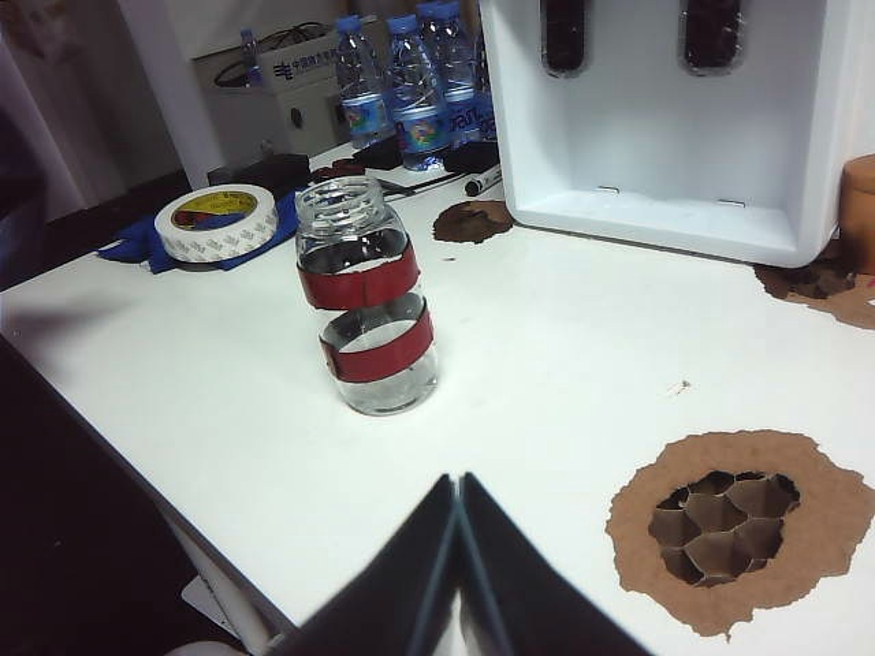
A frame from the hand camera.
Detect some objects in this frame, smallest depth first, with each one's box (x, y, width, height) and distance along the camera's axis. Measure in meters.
clear glass jar: [295, 176, 143, 239]; 0.311 m
white plastic box: [481, 0, 394, 266]; 0.437 m
roll of tape: [154, 184, 124, 78]; 0.601 m
marker pen: [465, 164, 37, 33]; 0.654 m
blue cloth: [97, 191, 201, 82]; 0.666 m
plastic water bottle: [387, 15, 61, 156]; 0.707 m
plastic water bottle: [433, 1, 47, 145]; 0.732 m
plastic water bottle: [474, 26, 22, 115]; 0.745 m
plastic water bottle: [335, 15, 59, 134]; 0.827 m
white machine: [193, 18, 195, 146]; 1.828 m
plastic water bottle: [241, 27, 21, 59]; 1.889 m

